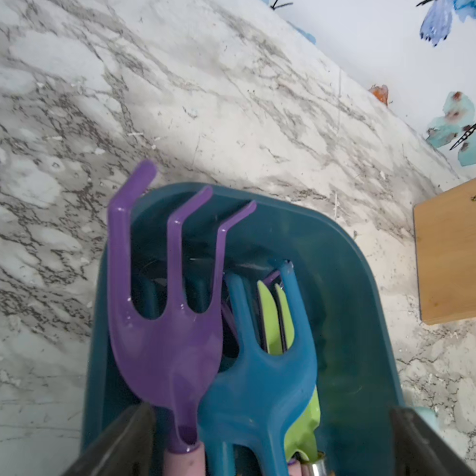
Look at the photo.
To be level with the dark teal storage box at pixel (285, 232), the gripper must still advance 12 centimetres.
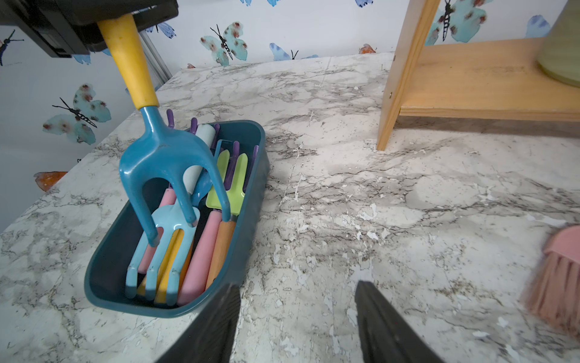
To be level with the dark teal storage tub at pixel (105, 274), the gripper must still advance 9 centimetres.
